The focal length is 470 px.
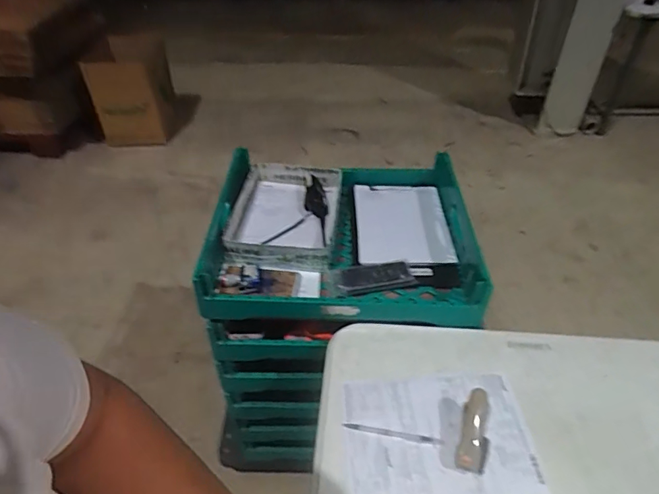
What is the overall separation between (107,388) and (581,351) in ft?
2.643

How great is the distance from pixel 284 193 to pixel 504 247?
57.55 inches

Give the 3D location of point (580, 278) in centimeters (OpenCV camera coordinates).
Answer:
(111.5, 14.2, 206.9)

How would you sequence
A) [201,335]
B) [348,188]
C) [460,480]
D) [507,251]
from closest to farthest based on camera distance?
1. [460,480]
2. [348,188]
3. [201,335]
4. [507,251]

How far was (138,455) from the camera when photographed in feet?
1.214

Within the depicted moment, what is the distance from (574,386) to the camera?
805 millimetres

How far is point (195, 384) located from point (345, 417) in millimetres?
1214

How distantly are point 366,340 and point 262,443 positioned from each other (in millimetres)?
581

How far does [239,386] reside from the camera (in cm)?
108.6

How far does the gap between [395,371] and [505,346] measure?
21.2 centimetres

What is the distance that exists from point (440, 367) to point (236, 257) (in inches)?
18.70

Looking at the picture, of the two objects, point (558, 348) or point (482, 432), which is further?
point (558, 348)

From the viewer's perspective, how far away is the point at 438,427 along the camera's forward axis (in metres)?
0.760

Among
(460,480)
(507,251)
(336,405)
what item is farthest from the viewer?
(507,251)

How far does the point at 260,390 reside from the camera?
3.583 ft

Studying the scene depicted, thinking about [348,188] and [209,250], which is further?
[348,188]

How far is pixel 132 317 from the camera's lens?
2.099 m

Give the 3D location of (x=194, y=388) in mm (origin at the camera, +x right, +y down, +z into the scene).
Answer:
(-528, 554, 1824)

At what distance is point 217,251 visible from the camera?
100.1cm

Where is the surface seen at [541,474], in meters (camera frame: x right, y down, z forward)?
(0.320, 0.344, 0.704)

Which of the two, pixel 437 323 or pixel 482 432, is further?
pixel 437 323

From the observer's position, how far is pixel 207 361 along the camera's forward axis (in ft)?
6.028

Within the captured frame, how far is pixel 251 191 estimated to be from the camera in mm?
1193
